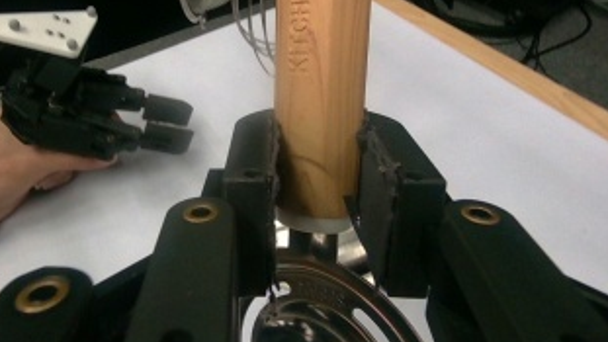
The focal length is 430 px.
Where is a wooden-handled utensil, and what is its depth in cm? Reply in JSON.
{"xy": [323, 42], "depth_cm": 9.4}
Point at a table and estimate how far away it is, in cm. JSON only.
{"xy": [485, 149], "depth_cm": 38.2}
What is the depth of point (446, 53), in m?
0.48
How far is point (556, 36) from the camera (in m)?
1.54
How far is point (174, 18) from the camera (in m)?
1.46
